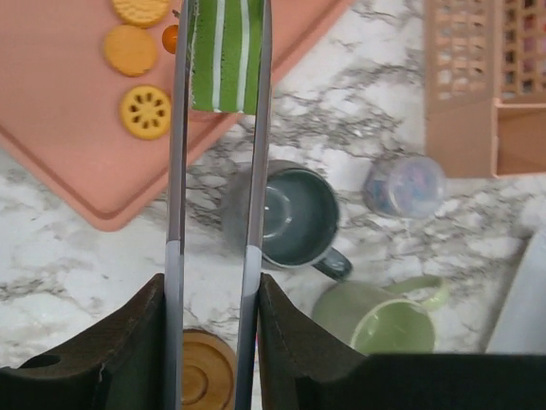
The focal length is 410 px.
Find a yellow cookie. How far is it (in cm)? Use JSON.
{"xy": [147, 102], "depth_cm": 34.6}
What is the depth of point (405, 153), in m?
0.44
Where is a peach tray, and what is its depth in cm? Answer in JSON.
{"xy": [4, 51], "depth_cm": 32.5}
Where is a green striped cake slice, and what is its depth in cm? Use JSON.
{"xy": [225, 35], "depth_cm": 14.6}
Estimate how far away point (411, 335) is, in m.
0.39
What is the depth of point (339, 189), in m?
0.42
